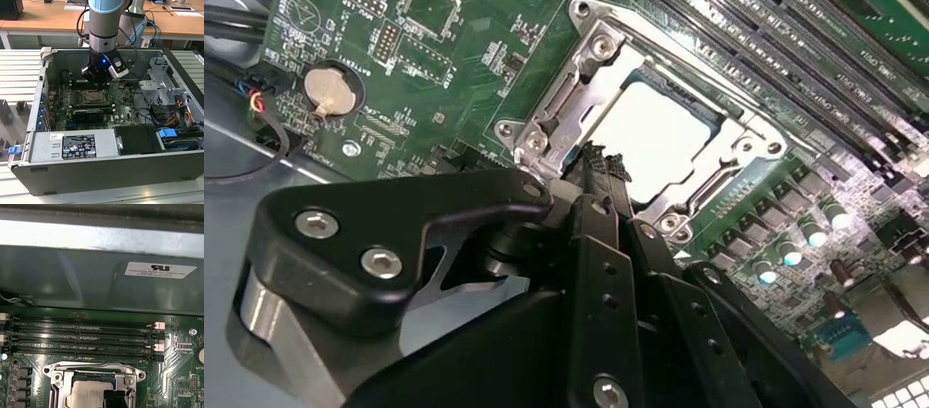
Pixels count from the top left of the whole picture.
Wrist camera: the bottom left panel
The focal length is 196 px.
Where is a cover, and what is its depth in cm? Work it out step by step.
Pixel: (59, 395)
Edges: (50, 390), (140, 382)
Size in the image = √((140 − 50)² + (390 − 382)²) = 90 px
True size ≈ 8.9 cm
Distance from the camera = focal length × true size / size in the image = 196 × 8.9 / 90 = 19.4 cm
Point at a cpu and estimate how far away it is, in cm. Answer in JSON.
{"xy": [85, 396], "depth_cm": 18.5}
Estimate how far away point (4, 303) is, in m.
0.193
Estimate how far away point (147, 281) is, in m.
0.108
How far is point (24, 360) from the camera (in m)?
0.193
